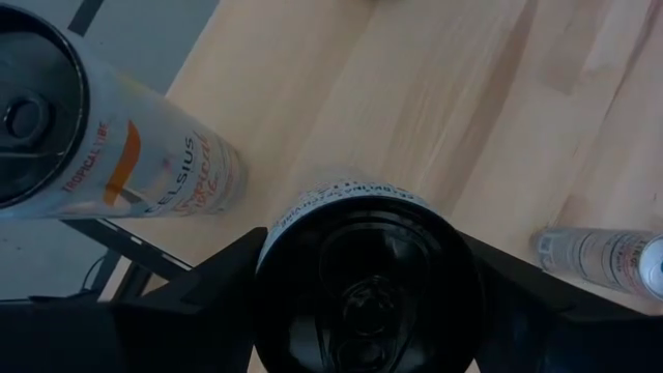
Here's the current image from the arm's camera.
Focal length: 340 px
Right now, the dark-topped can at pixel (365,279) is 1.3in from the gripper tips.
